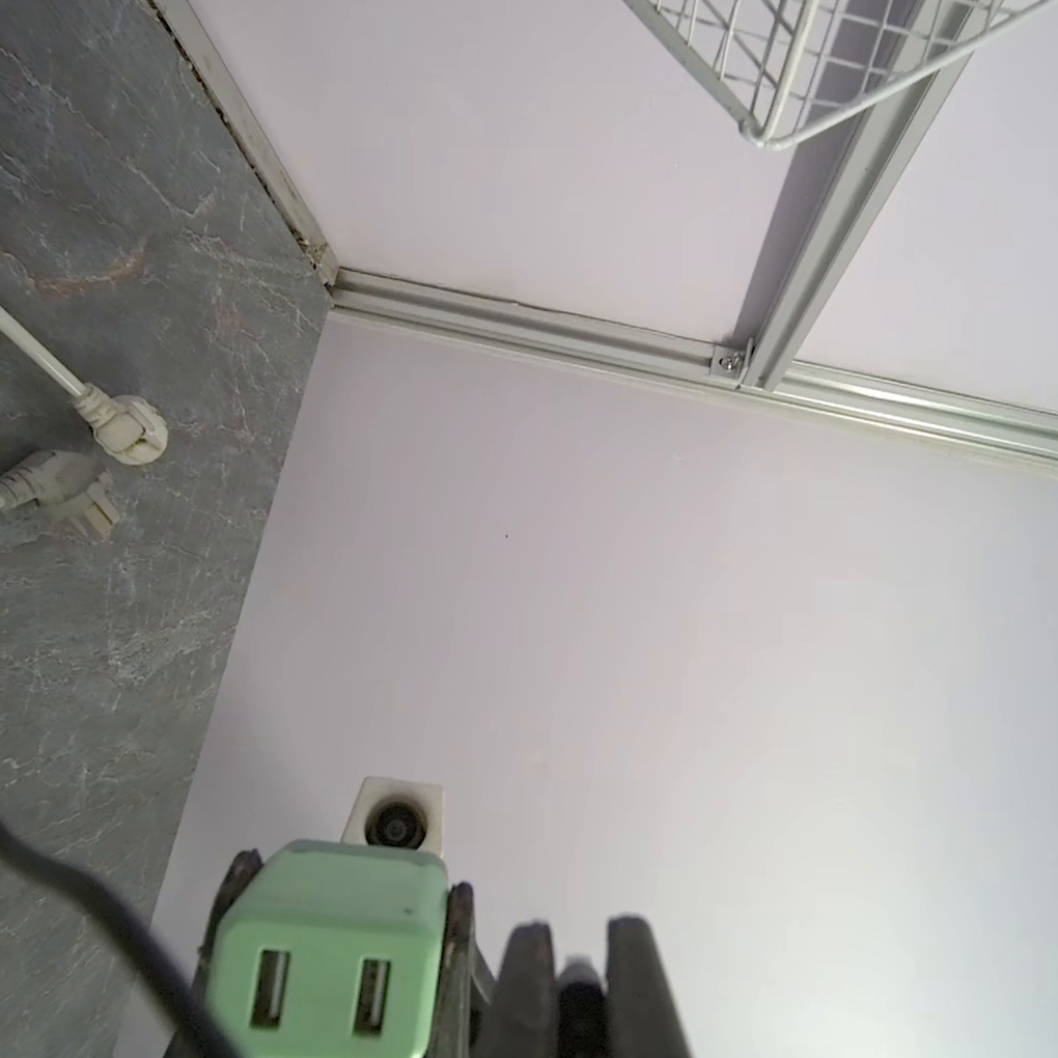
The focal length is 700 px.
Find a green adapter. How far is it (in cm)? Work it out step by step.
Location: (325, 953)
Endpoints: (214, 944), (438, 969)
Size in pixels = √((438 − 214)² + (969 − 944)²) = 225 px
Actual size ≈ 3.9 cm
Depth = focal length × actual size ÷ size in pixels = 700 × 3.9 ÷ 225 = 12.1 cm
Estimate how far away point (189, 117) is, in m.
0.395
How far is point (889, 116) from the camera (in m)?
0.341
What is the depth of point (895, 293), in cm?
51.0
